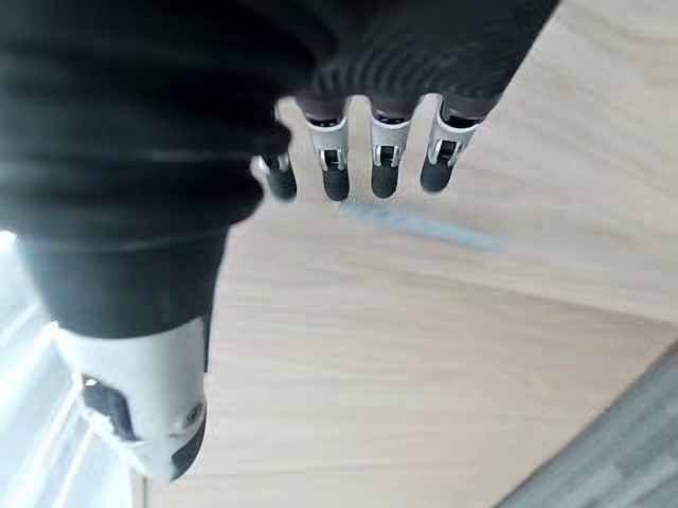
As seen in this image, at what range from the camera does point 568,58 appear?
0.28m

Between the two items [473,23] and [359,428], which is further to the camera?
[359,428]

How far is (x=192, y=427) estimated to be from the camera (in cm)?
8.0

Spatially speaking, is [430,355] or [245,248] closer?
[245,248]

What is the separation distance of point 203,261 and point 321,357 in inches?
14.77

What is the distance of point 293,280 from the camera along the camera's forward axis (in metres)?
0.35

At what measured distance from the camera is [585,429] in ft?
2.19

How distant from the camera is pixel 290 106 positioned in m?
0.25

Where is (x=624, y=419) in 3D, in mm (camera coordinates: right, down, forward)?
(557, 274, 609)

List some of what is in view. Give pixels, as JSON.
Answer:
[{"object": "pale handle", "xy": [423, 223]}]

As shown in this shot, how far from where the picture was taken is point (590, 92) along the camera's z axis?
30.1 cm

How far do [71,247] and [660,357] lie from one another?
2.738ft

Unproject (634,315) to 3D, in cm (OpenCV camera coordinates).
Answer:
(46.6, 6.8, 49.7)

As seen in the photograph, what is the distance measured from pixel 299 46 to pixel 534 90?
0.32m

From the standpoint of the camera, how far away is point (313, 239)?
328 mm

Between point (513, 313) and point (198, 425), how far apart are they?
453mm

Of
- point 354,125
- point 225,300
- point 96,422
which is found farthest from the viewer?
point 225,300

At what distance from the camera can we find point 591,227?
38.3cm
